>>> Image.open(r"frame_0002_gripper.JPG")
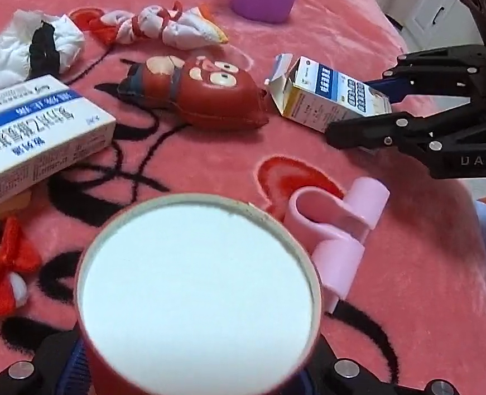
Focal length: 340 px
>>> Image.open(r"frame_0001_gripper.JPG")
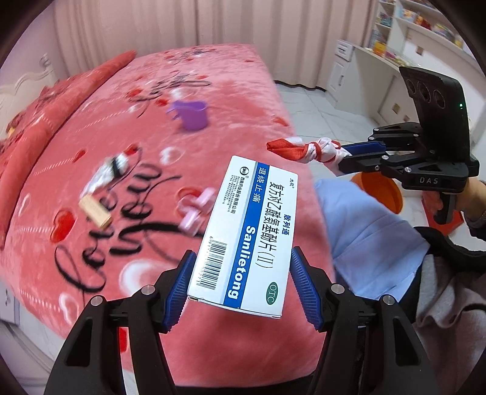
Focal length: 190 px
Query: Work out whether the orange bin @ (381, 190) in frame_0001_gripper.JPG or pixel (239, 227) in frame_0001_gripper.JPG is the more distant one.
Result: Probably the orange bin @ (381, 190) in frame_0001_gripper.JPG.
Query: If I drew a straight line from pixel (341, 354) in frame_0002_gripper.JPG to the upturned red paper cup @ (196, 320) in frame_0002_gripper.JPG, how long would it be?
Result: It comes to 4.1 in.
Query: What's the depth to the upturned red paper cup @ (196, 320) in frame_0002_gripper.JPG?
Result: Around 2.3 in.
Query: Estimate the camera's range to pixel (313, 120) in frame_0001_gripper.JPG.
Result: Looks like 51.4 in.
